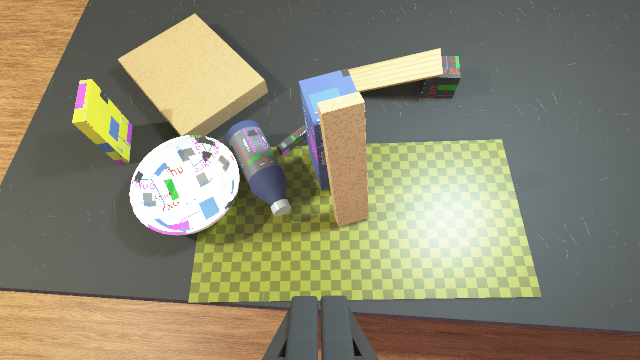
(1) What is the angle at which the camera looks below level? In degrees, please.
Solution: 64 degrees.
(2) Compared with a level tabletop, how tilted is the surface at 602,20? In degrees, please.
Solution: 0 degrees.
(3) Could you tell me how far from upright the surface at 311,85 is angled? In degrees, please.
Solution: 90 degrees.
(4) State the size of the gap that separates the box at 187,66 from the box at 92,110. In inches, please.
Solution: 2.2 inches.
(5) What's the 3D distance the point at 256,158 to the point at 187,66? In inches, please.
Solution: 10.9 inches.
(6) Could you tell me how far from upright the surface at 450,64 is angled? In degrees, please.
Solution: 90 degrees.
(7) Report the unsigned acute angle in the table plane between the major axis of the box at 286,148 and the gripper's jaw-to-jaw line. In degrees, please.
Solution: 40 degrees.
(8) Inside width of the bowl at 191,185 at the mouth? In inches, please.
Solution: 6.7 inches.
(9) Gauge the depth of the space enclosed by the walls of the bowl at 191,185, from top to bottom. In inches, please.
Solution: 1.9 inches.
